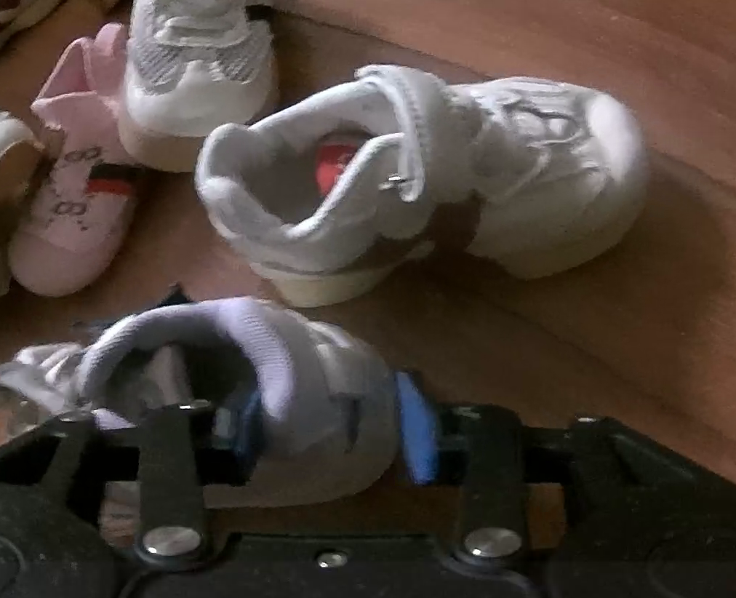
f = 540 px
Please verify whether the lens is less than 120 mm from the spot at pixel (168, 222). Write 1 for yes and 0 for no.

0

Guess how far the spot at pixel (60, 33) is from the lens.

That's 335 mm.

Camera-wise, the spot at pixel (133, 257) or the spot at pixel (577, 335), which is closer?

Should be the spot at pixel (577, 335).

